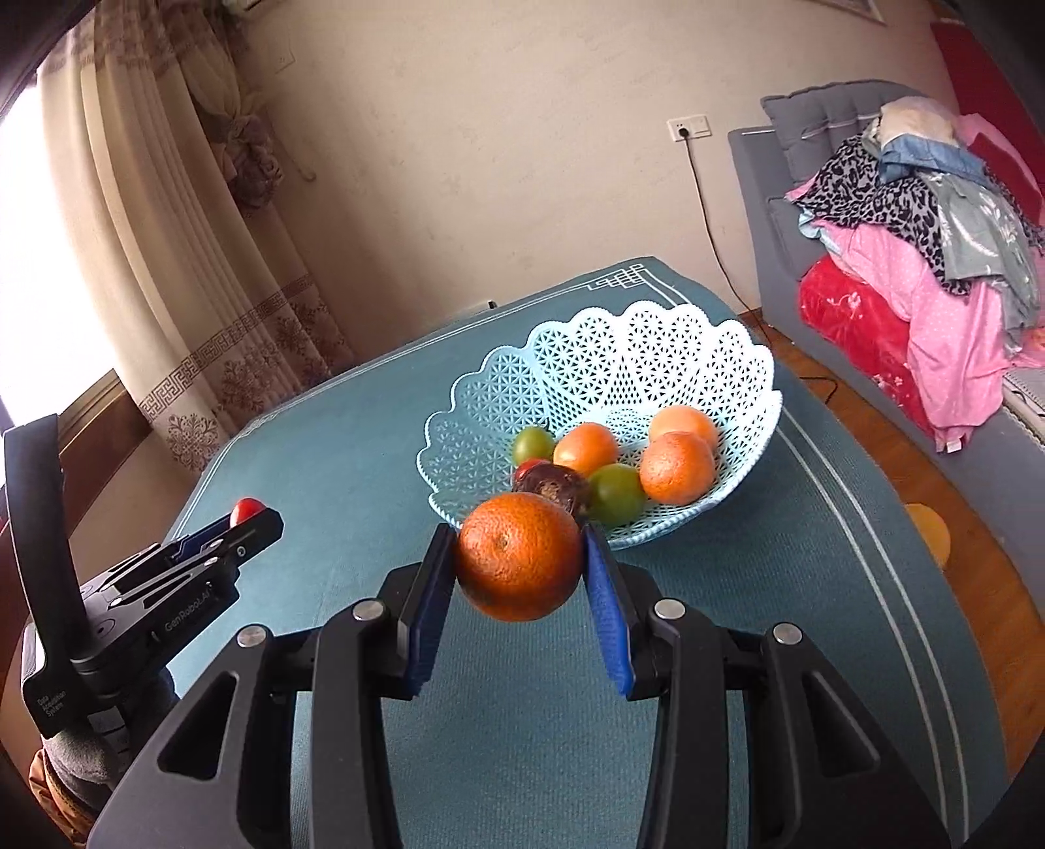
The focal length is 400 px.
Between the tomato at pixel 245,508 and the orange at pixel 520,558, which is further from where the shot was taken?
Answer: tomato
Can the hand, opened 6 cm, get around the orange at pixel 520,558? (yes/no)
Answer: Yes
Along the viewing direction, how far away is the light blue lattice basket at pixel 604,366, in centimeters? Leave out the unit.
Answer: 30.9
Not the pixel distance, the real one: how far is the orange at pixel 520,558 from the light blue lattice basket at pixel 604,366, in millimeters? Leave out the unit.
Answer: 234
